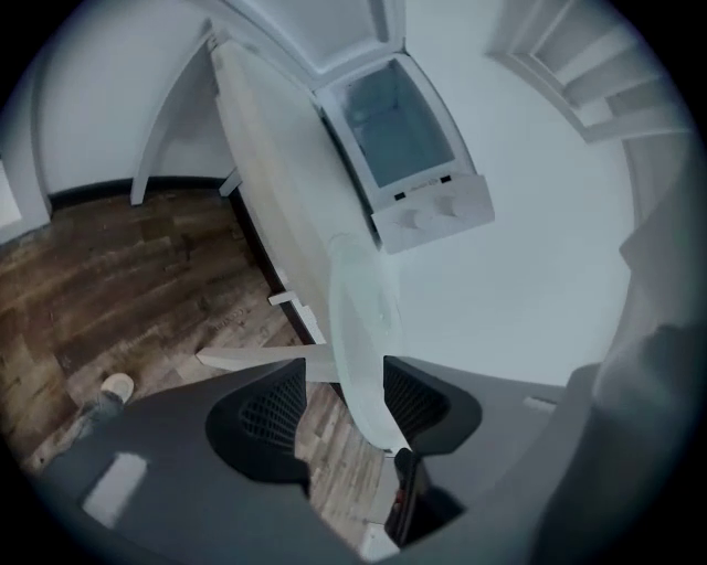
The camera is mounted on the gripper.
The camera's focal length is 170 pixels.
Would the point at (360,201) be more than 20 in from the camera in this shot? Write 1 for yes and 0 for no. 0
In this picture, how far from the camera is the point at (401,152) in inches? 11.2 in
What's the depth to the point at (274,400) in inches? 2.6 in
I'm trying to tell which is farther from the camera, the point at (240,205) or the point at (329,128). The point at (240,205)
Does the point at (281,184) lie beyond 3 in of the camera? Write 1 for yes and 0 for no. 1
